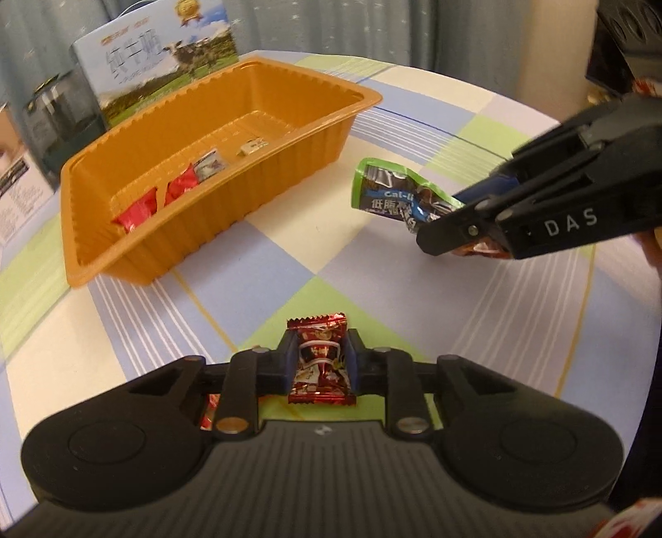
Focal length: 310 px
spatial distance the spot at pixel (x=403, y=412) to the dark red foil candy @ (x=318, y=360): 8 centimetres.
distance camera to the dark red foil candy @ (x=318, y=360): 14 centimetres.
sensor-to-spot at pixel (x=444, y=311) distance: 18 centimetres.
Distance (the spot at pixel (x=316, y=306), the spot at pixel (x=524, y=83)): 167 centimetres.
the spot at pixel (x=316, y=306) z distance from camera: 19 centimetres.
